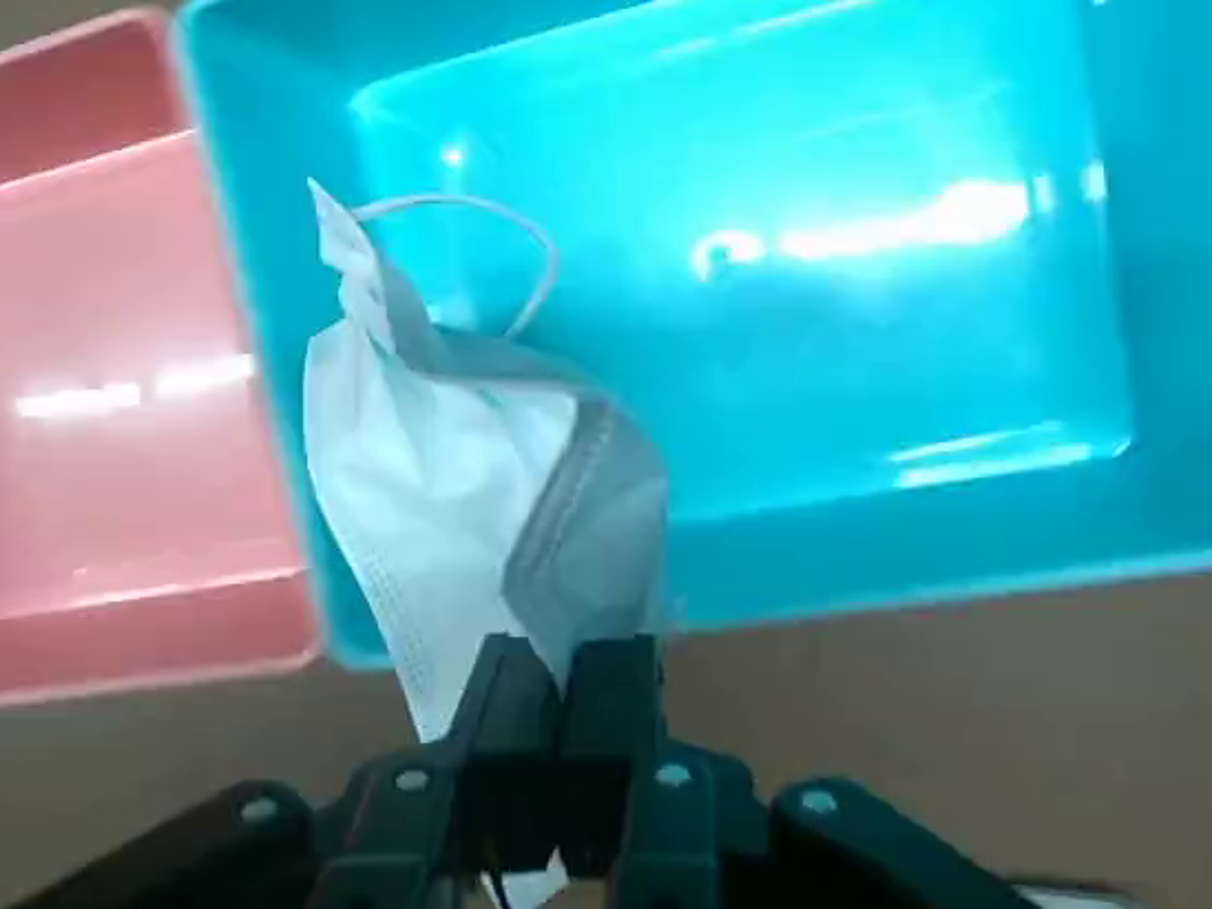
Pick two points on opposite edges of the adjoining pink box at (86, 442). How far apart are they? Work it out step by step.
Real size ≈ 24.4 cm
Endpoints: (40, 40), (115, 686)
Apparent size = √((115 − 40)² + (686 − 40)²) = 650 px
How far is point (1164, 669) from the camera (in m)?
0.360
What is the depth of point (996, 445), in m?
0.355
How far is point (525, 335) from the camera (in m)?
0.387
